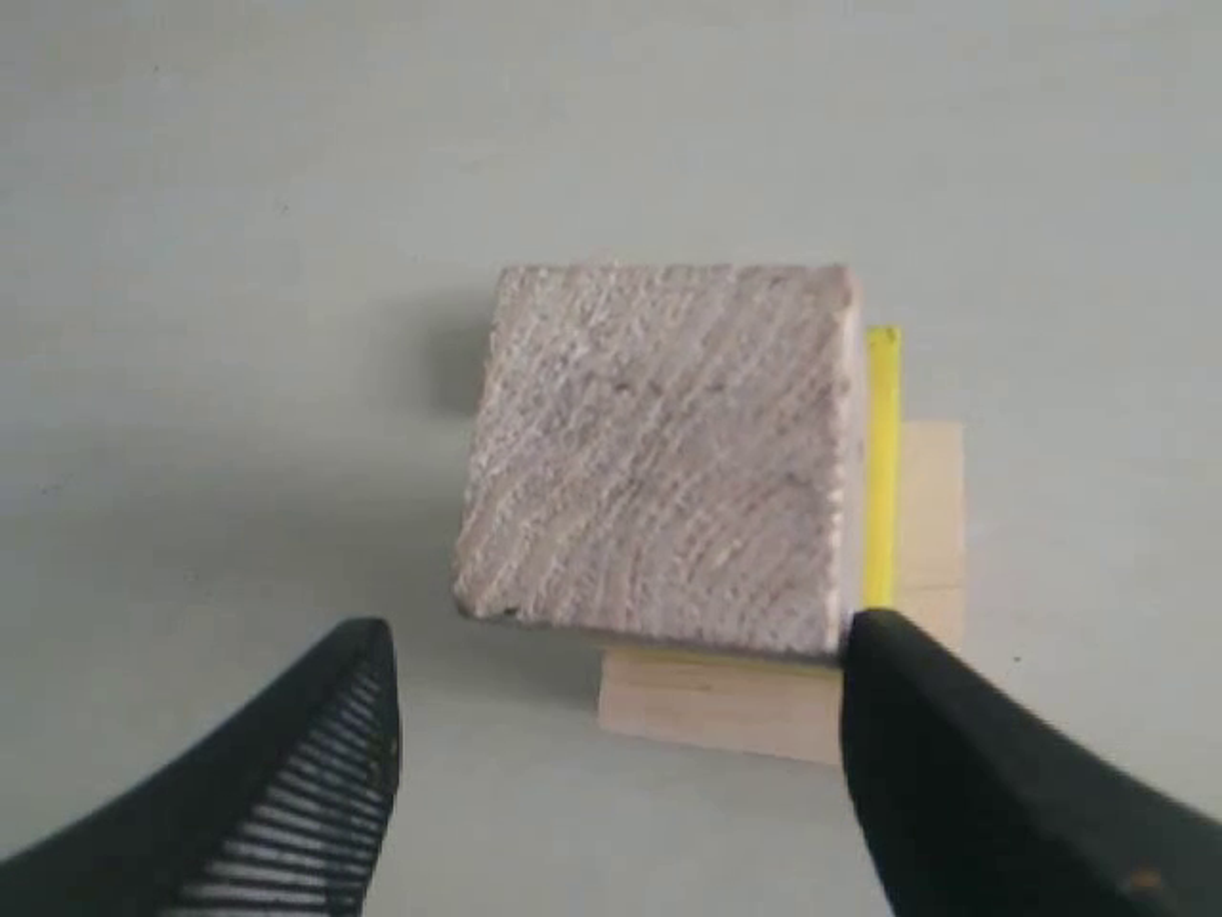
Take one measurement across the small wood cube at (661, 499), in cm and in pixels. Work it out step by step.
Actual span ~ 5.2 cm
Edge pixels: (655, 641), (673, 265)
Apparent span = sqrt((673 - 655)**2 + (641 - 265)**2) = 376 px
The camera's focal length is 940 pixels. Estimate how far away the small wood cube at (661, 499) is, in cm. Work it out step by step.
Depth = focal length * actual span / apparent span = 940 * 5.2 / 376 = 13.0 cm
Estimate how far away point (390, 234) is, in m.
0.407
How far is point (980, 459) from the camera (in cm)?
29.9
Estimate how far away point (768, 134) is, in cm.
36.1
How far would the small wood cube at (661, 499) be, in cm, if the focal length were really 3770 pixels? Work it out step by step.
Depth = focal length * actual span / apparent span = 3770 * 5.2 / 376 = 52.1 cm
